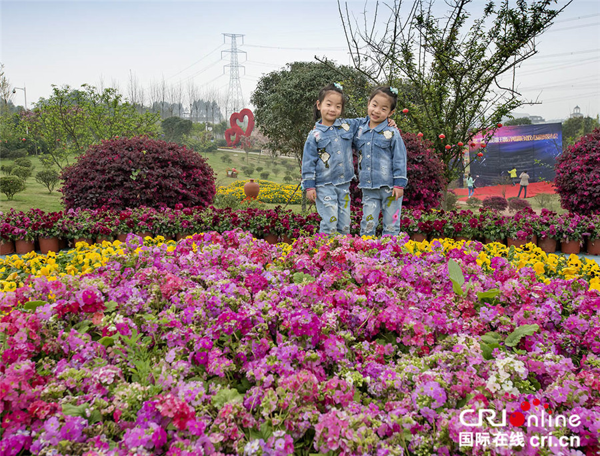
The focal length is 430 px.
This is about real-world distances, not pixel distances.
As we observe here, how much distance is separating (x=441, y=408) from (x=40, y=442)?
1.11 m

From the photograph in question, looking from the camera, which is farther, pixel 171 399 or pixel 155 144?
pixel 155 144

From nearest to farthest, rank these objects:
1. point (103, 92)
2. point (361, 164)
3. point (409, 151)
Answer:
1. point (361, 164)
2. point (409, 151)
3. point (103, 92)

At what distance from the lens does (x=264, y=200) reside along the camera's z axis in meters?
13.2

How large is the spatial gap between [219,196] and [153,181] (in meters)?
4.47

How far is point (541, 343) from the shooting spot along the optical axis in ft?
5.18

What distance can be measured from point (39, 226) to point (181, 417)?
195 inches

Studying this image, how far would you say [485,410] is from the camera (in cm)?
119

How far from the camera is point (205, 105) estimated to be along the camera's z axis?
4225 cm

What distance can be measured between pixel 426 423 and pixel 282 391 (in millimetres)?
425

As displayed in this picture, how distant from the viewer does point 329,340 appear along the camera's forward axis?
1.49 meters

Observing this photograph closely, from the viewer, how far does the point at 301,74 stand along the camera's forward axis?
496 inches

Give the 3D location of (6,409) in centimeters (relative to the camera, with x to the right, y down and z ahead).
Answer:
(-83, 51, 120)

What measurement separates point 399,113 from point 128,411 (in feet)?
25.3

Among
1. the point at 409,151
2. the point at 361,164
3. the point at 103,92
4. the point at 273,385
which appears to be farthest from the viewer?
the point at 103,92

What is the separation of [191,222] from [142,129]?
8.54 meters

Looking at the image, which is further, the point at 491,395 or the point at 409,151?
the point at 409,151

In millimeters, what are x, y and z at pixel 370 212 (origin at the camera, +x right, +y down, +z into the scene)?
(686, -150, 4160)

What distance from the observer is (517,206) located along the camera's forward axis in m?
12.6

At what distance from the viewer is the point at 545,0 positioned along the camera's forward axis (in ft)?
20.8

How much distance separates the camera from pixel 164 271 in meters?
2.11

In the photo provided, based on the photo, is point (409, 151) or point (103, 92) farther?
point (103, 92)

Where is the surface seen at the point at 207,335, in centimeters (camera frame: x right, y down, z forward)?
(-33, 39, 153)
